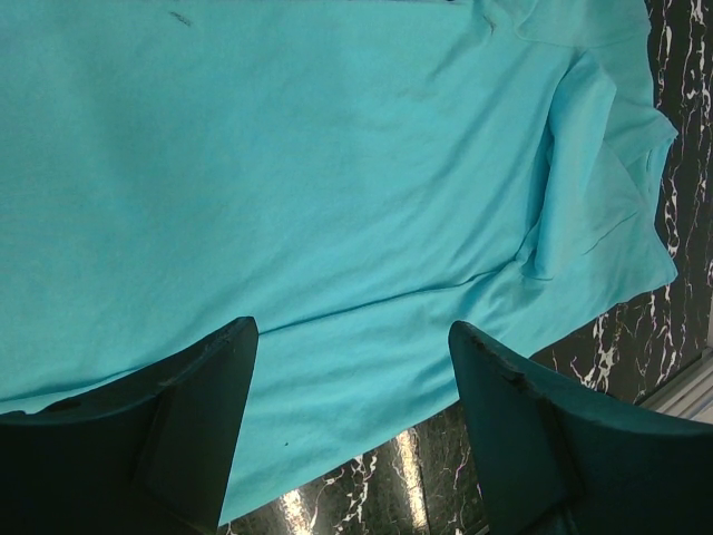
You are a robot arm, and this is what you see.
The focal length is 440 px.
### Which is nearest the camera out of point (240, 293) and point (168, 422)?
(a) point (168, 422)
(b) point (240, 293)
(a) point (168, 422)

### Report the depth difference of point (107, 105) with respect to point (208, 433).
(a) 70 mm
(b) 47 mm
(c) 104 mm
(c) 104 mm

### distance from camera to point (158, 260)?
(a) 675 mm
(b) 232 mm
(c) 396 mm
(b) 232 mm

